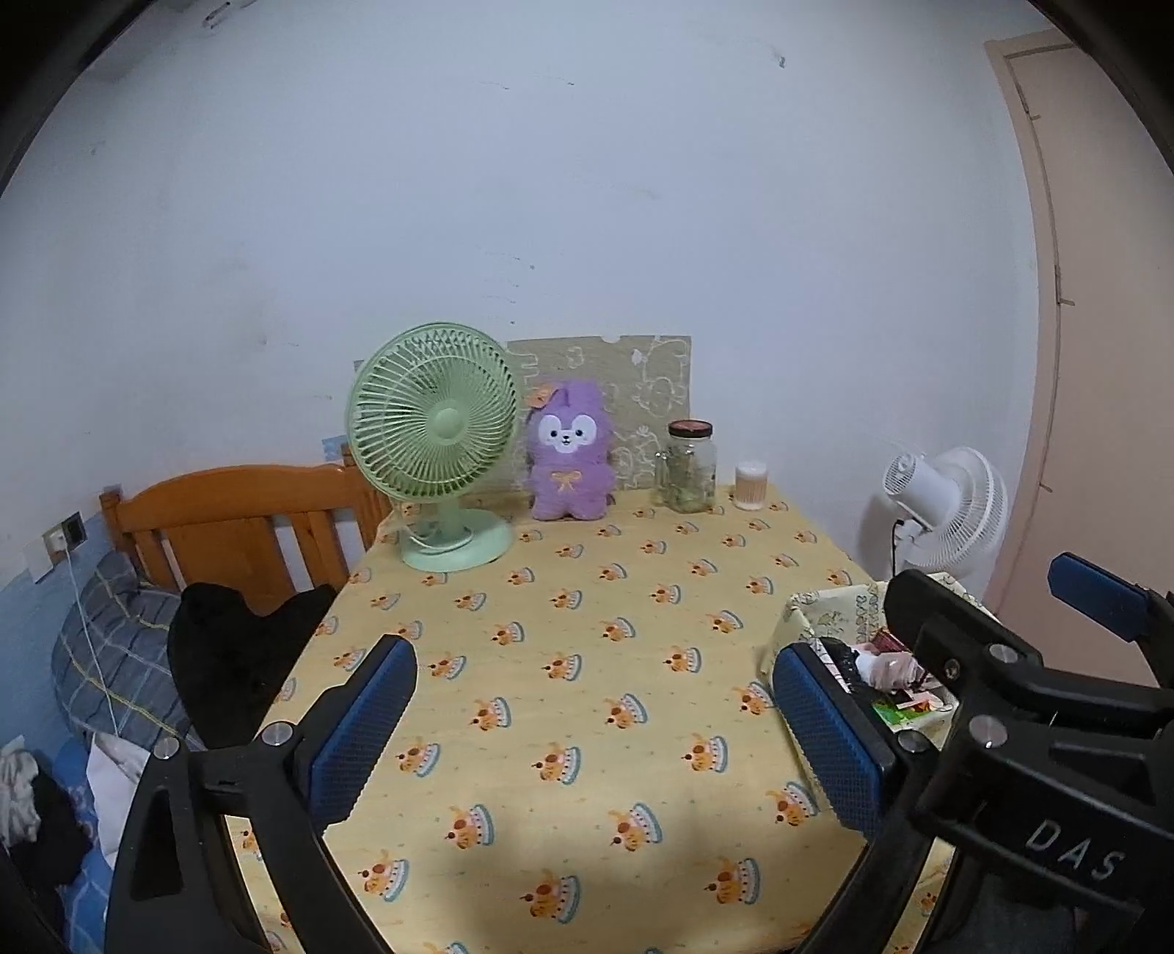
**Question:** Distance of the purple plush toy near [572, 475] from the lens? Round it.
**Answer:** about 70 centimetres

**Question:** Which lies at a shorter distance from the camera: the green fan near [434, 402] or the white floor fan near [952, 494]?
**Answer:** the green fan

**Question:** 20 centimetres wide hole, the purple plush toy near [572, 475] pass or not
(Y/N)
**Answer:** Y

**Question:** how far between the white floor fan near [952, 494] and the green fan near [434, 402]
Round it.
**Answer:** about 91 centimetres

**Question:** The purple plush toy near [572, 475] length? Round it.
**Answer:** about 23 centimetres

